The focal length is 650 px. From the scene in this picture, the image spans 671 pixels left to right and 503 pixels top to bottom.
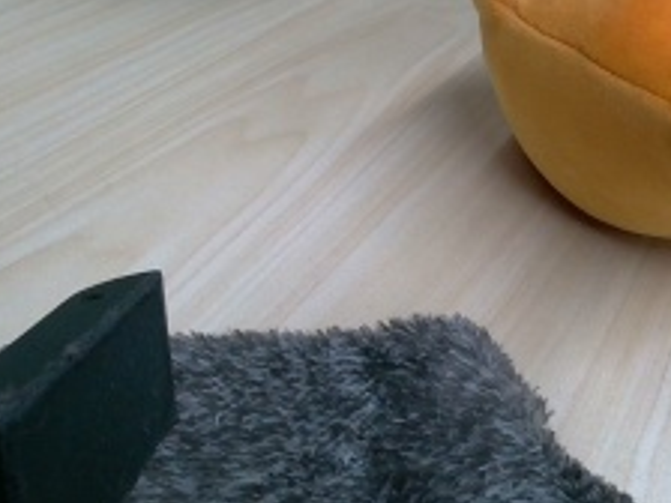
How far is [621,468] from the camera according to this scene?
0.564ft

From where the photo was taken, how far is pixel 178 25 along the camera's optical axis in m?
0.286

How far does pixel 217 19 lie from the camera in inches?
11.51

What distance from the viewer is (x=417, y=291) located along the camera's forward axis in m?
0.205

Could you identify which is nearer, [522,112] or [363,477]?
[363,477]

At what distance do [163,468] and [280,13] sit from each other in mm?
226

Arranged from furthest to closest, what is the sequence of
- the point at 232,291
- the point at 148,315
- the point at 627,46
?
the point at 232,291 > the point at 627,46 > the point at 148,315

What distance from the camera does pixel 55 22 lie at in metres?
0.278

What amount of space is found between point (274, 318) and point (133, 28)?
15.8cm

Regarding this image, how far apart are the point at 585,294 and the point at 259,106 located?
0.462ft

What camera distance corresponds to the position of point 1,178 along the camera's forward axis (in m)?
0.218

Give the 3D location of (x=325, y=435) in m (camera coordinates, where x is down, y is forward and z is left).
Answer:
(0.043, 0.154, 0.002)

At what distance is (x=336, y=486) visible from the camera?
0.144 metres

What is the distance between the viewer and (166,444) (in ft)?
0.461

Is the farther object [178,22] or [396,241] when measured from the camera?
[178,22]

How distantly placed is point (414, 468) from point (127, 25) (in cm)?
22.7

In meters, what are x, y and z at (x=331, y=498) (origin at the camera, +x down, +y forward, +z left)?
(0.053, 0.139, 0.001)
